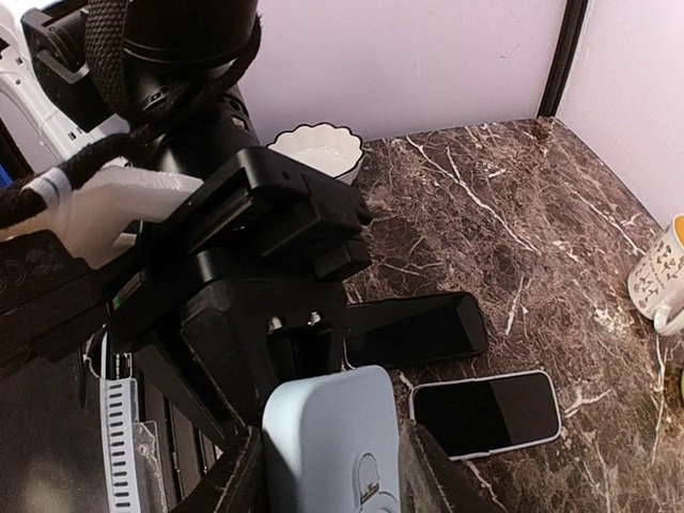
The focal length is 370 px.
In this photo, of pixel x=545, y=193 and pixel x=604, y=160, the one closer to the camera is pixel x=545, y=193.
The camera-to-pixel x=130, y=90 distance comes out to 0.103 m.
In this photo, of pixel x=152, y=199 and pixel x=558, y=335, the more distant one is pixel x=558, y=335.
